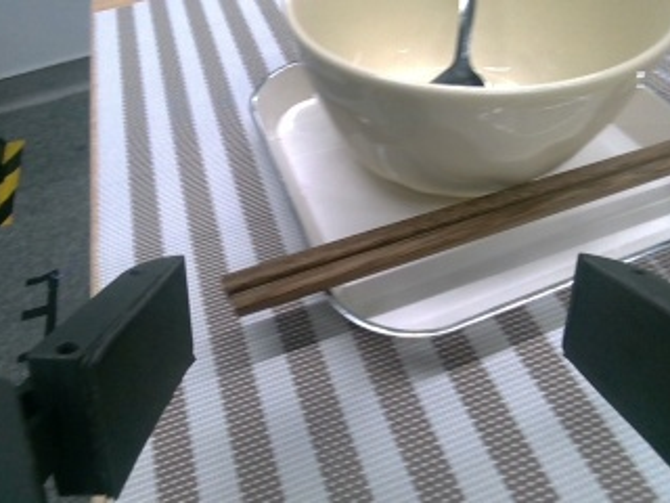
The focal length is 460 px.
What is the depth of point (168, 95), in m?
0.238
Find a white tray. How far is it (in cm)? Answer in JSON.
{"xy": [553, 260], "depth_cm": 15.6}
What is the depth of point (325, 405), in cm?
13.6
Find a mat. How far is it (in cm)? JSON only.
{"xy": [356, 418], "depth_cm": 13.3}
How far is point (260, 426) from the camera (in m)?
0.134
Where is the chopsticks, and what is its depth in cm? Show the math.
Position in the image: (503, 206)
Edge pixels: (495, 194), (506, 230)
Size in pixels = √((506 − 495)² + (230 − 194)²) = 38 px
Actual size ≈ 1.2 cm
Depth = focal length × actual size ÷ size in pixels = 460 × 1.2 ÷ 38 = 14.5 cm
